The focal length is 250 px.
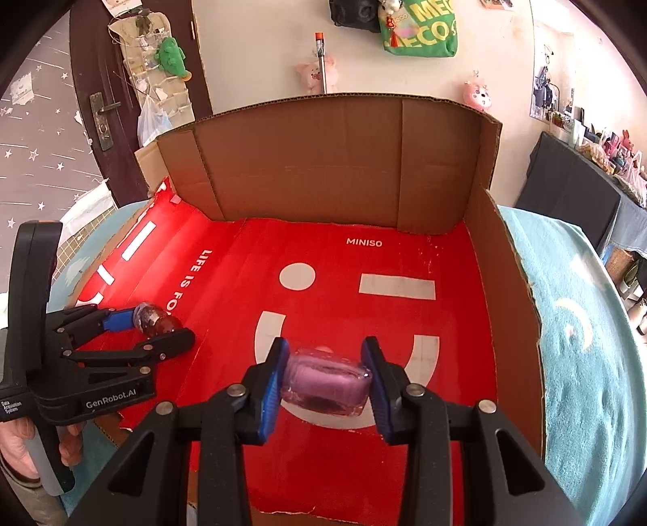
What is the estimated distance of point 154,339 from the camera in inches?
5.54

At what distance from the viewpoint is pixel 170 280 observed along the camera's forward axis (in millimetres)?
234

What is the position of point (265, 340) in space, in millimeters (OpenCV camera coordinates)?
(-44, 44, 178)

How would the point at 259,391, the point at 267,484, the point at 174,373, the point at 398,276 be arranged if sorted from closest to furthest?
1. the point at 259,391
2. the point at 267,484
3. the point at 174,373
4. the point at 398,276

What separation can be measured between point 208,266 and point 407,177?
0.702 ft

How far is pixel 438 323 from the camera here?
0.574ft

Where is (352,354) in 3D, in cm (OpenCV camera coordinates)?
(2.0, 5.1, 16.8)

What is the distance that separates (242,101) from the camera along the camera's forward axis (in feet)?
3.45

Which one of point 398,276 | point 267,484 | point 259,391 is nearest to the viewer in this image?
point 259,391

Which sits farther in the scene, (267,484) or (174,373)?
(174,373)

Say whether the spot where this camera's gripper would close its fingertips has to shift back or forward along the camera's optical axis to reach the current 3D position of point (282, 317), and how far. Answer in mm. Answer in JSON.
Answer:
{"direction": "forward", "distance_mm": 62}

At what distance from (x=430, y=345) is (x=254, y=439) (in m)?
0.14

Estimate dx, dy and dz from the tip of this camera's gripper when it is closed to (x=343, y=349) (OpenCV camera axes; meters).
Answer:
(0.012, 0.012, 0.042)

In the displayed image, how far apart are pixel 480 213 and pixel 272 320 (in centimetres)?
19.1

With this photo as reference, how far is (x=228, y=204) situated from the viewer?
10.89 inches

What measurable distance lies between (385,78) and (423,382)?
124.5 cm

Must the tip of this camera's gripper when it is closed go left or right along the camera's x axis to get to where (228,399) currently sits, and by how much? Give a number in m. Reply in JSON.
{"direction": "left", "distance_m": 0.032}

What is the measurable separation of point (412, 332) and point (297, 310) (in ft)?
0.30

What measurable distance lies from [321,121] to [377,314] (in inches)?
6.62

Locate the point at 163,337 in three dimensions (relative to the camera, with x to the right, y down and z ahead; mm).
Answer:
(-115, 40, 147)

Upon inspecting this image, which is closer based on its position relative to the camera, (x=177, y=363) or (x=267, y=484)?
(x=267, y=484)

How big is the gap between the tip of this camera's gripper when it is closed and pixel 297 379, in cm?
3.5

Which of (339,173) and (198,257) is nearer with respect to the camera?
(339,173)

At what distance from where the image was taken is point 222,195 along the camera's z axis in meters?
0.27

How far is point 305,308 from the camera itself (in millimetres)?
197

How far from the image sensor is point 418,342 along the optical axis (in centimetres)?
16.8

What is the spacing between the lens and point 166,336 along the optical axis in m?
0.15
